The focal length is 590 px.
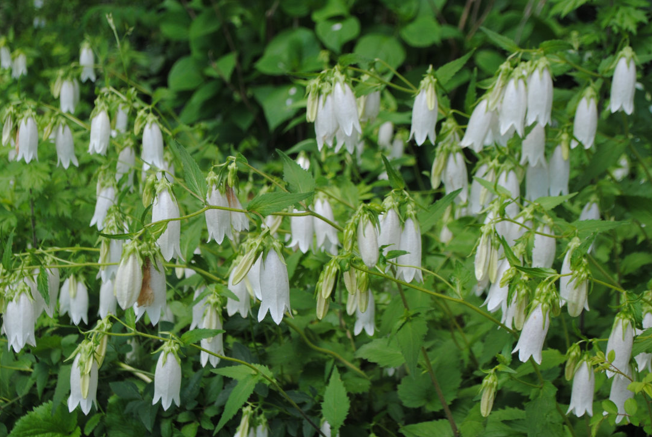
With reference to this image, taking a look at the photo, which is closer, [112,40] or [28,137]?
[28,137]

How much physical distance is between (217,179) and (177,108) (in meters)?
5.28

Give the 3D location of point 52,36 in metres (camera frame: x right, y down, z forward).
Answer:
(-2.77, -1.84, 5.88)

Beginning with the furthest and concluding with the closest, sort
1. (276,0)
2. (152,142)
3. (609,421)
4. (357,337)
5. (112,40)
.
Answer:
(112,40)
(276,0)
(357,337)
(152,142)
(609,421)

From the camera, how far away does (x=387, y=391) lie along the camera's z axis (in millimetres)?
2610

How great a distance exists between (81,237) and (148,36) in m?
5.55

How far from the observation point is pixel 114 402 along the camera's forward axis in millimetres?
2246

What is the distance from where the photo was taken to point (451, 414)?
2.32 m

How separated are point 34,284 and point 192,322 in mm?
605

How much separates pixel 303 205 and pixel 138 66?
5.93 meters

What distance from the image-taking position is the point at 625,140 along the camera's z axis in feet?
7.89

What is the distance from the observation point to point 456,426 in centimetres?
214

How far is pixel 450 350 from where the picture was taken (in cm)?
248

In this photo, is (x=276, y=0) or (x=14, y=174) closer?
(x=14, y=174)

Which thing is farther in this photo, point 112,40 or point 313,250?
point 112,40

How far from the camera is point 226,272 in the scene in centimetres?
226

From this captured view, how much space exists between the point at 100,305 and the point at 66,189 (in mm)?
864

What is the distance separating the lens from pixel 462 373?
2592mm

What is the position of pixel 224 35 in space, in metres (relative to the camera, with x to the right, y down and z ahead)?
(-1.07, -1.91, 6.13)

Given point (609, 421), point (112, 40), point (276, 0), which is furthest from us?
point (112, 40)

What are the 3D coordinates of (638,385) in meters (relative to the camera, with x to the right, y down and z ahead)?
(0.87, 0.46, 1.65)

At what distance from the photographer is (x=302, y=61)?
5.57m

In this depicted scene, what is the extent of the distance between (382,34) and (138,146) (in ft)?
11.4
